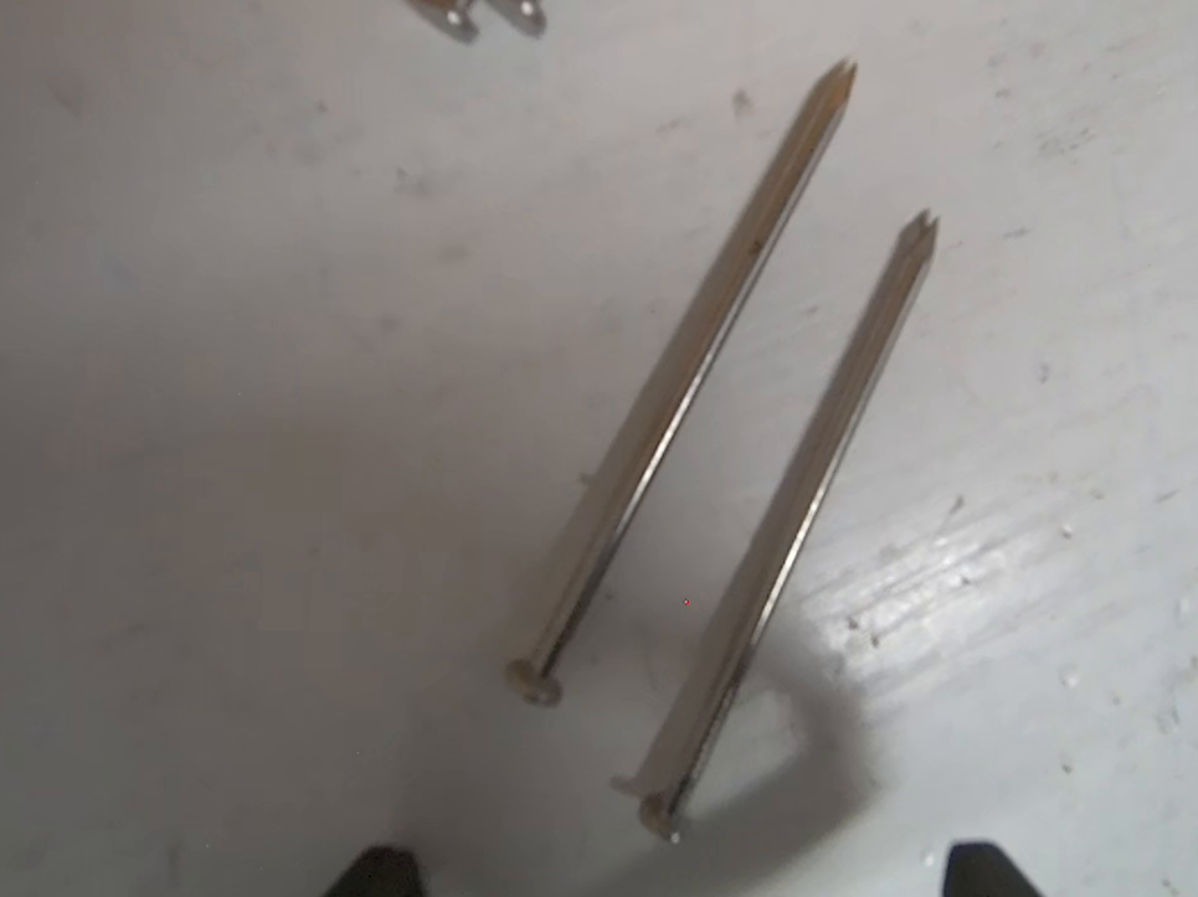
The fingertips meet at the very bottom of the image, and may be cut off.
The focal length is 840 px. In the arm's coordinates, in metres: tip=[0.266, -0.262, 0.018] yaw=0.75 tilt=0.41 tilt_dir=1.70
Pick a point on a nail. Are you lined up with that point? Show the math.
Nail: pixel (613, 498)
Going straight down, the gripper lands at: (671, 830)
Error right in the image ≈ -0.006 m
Error up in the image ≈ 0.040 m
Image right, in the arm's axes = (cos(yaw), sin(yaw)) = (cos(0.75), sin(0.75)) = (0.732, 0.682)
Image up, in the arm's axes = (-sin(yaw), cos(yaw)) = (-0.682, 0.732)
Move = error right * image right + error up * image up = -0.006 * (0.732, 0.682) + 0.040 * (-0.682, 0.732) = (-0.032, 0.025) m
Target = tip + move = (0.266, -0.262) + (-0.032, 0.025) = (0.234, -0.237) m
Distance to move = sqrt((-0.032)^2 + 0.025^2) = 0.041 m
Lined up (within 0.02 m)? 0.041 >= 0.02, so no
